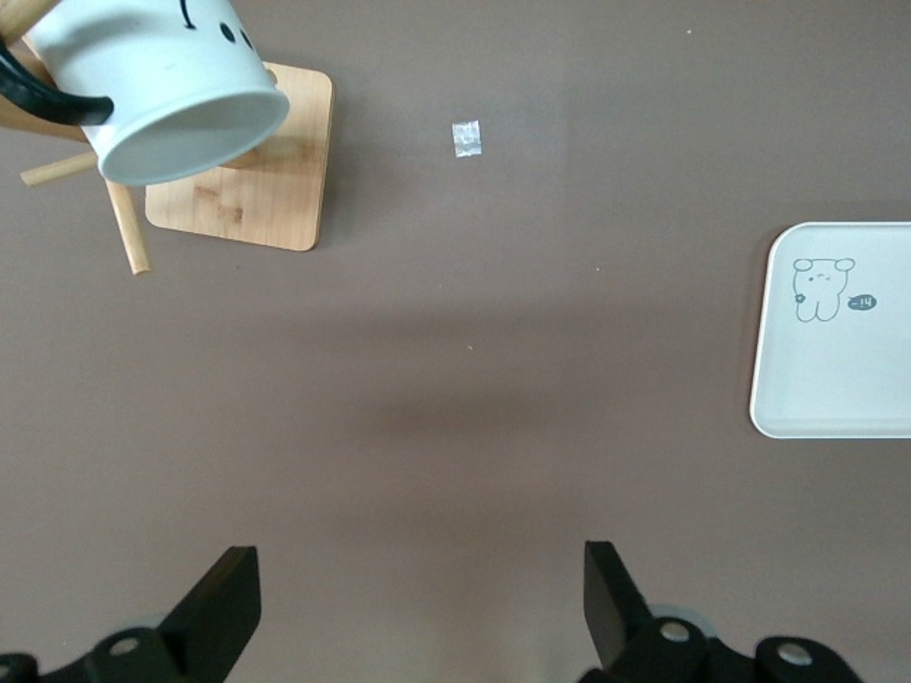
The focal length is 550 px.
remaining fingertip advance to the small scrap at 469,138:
36.3 cm
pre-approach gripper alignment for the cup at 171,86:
left 11.3 cm, then up 16.7 cm
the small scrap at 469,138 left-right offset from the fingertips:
right 1.8 cm
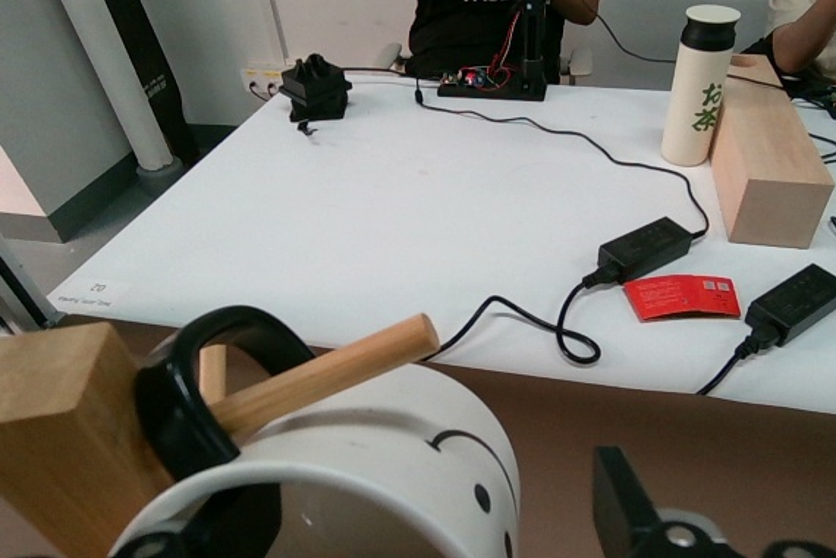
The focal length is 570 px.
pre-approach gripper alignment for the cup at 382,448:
left 1.1 cm, then up 1.9 cm
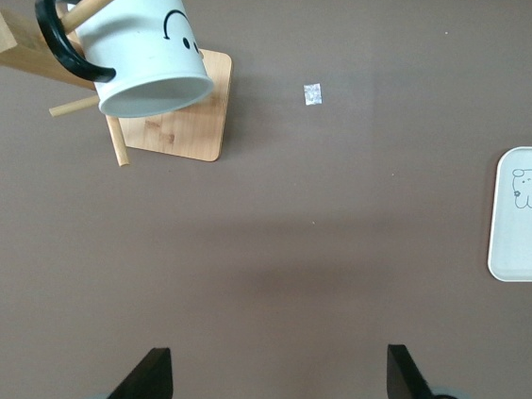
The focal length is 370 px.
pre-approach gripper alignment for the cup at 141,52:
left 11.3 cm, then up 17.6 cm
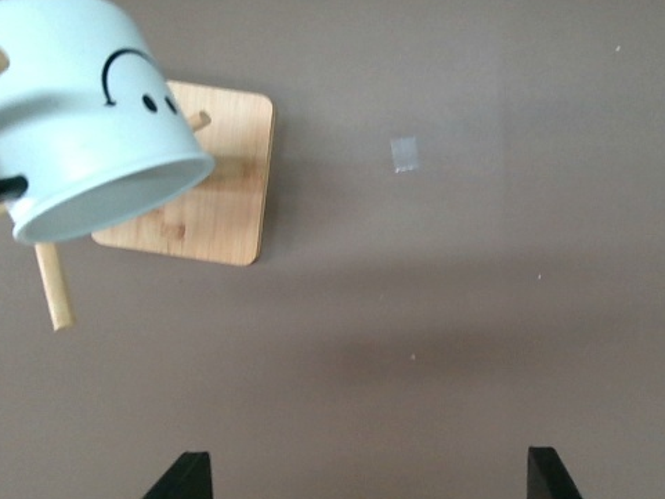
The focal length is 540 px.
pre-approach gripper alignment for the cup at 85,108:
left 12.7 cm, then up 12.0 cm
